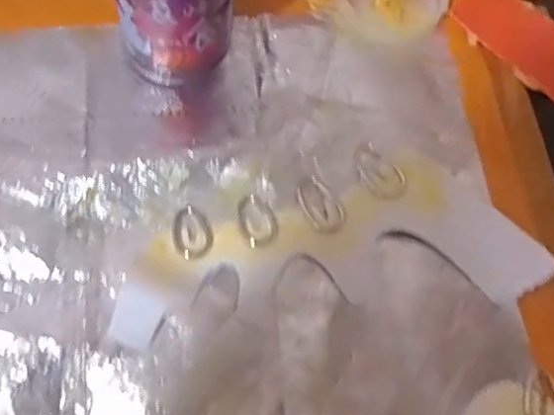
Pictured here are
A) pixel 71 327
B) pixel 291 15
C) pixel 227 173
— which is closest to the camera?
pixel 71 327

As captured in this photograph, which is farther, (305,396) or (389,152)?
(389,152)

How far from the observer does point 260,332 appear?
30.2 centimetres

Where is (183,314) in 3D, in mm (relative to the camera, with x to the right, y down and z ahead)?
(-46, 52, 296)

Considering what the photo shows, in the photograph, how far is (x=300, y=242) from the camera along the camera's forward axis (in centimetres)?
31.5

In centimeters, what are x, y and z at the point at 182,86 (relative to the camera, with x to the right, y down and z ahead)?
(-5.5, -7.0, 34.5)

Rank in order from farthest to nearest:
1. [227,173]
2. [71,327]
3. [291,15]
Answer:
1. [291,15]
2. [227,173]
3. [71,327]

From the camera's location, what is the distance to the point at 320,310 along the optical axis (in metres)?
0.309

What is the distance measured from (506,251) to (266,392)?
0.141 m

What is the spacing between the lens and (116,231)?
1.013 feet

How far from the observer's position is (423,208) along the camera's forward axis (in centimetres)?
32.5

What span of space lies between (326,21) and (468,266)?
0.528 feet

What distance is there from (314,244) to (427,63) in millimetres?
131

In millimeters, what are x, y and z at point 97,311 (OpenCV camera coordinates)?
(-88, 51, 293)

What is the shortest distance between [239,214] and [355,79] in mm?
107

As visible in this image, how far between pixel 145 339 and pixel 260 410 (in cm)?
6.3

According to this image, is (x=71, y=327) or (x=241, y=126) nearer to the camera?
(x=71, y=327)

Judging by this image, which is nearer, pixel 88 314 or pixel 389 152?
pixel 88 314

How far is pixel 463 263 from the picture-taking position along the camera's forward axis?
1.070ft

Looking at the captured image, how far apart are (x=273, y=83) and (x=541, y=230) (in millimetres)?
163

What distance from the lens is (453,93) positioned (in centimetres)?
35.8

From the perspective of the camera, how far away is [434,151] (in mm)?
344

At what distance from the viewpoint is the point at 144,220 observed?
0.310 m
